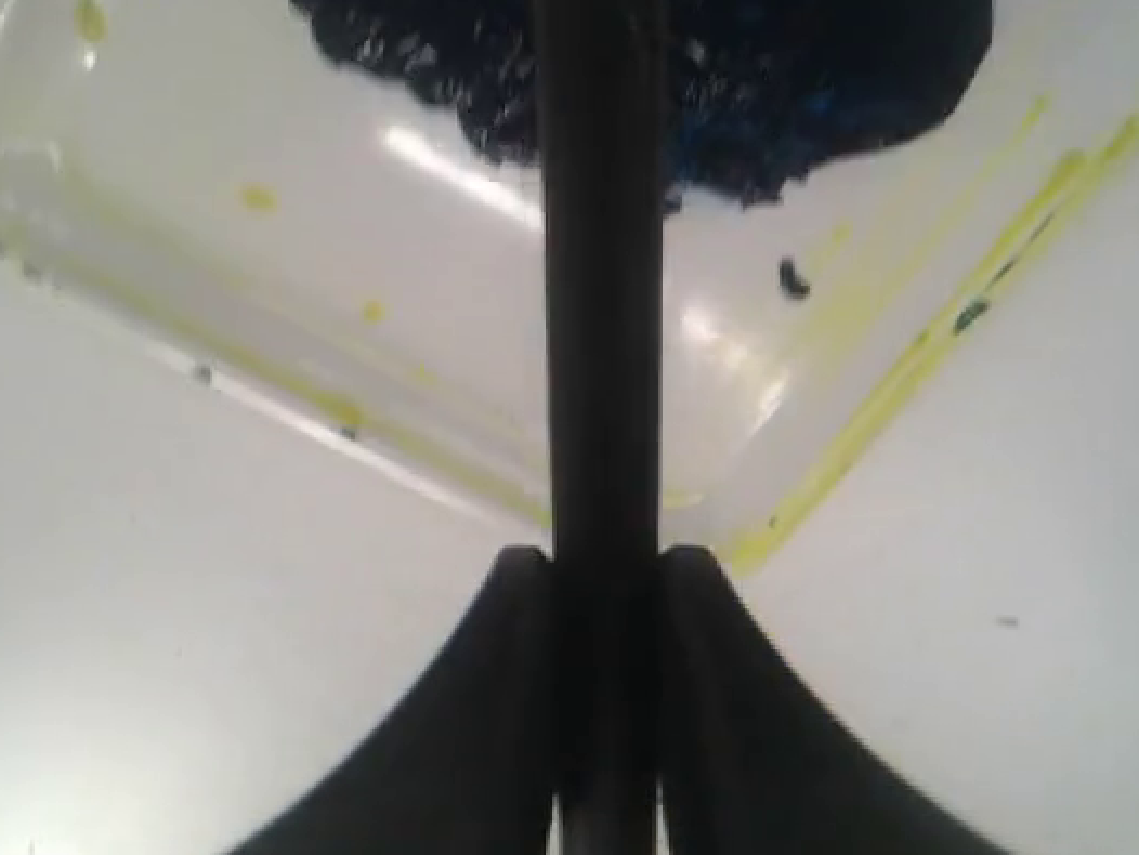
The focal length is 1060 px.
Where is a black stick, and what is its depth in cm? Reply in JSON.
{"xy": [603, 198], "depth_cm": 9.7}
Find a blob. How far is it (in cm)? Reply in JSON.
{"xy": [813, 22], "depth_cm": 20.2}
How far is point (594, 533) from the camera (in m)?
0.10
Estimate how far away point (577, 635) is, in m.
0.11
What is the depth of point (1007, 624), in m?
0.26
